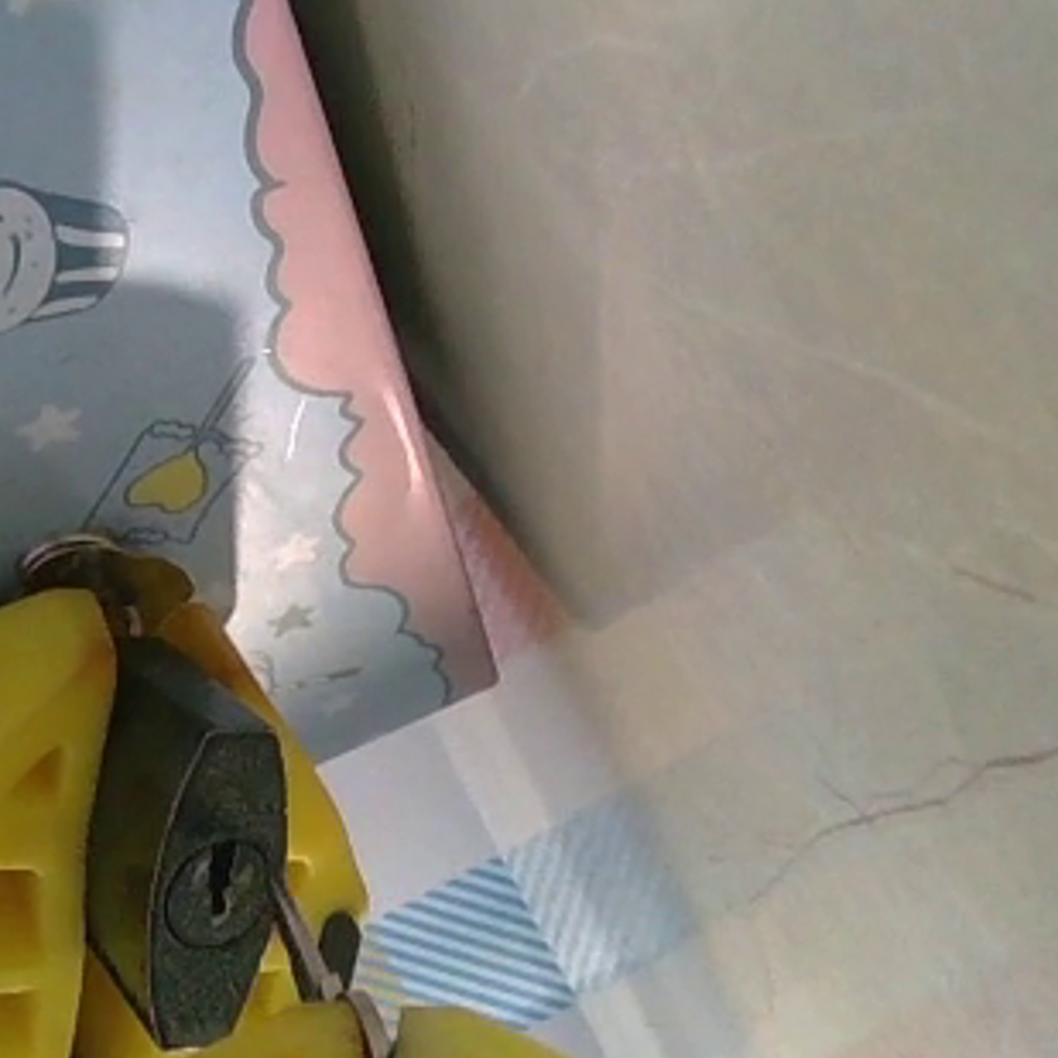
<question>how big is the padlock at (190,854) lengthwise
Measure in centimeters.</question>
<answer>3.8 centimeters</answer>
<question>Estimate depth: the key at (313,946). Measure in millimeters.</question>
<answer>147 millimeters</answer>
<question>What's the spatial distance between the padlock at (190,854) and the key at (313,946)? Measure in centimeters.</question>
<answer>2.3 centimeters</answer>
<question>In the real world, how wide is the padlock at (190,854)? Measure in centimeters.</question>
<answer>2.0 centimeters</answer>
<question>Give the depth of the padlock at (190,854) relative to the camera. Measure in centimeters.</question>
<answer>13.2 centimeters</answer>
